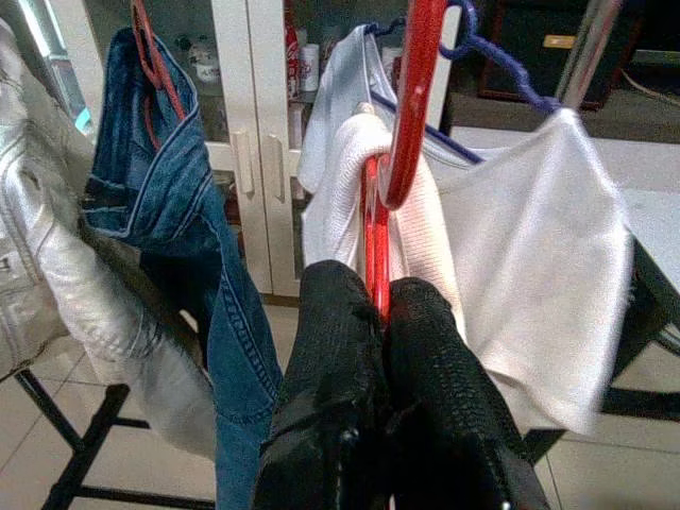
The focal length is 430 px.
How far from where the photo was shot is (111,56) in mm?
400

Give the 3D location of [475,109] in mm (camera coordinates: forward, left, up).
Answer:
(824, -260, 268)

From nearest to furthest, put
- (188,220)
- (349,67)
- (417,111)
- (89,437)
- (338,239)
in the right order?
(417,111), (338,239), (188,220), (349,67), (89,437)

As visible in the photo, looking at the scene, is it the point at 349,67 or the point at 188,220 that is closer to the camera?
the point at 188,220

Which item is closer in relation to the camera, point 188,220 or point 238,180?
point 188,220

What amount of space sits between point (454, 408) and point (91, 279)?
335mm

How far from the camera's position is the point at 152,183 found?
25.5cm

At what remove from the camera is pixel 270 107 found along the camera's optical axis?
0.82 m

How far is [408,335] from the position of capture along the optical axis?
7.1 cm

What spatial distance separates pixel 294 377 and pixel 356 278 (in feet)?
0.10

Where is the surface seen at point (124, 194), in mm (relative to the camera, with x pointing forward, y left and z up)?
(416, 208, 53)

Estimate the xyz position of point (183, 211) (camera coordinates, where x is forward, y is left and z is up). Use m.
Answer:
(0.274, 0.100, 0.024)

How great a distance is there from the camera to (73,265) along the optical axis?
314 millimetres

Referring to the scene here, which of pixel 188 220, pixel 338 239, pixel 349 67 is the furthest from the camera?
pixel 349 67

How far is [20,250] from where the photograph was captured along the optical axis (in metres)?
0.31

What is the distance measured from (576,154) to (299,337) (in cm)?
22.4

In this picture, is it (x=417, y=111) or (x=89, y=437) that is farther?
(x=89, y=437)

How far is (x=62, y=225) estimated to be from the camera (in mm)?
316

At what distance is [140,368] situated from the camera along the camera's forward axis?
0.37 m

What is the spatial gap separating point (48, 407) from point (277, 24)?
2.212 ft

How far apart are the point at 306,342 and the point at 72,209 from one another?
35.2 centimetres

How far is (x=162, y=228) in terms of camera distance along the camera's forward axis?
278mm

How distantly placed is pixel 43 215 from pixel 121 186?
11.6cm
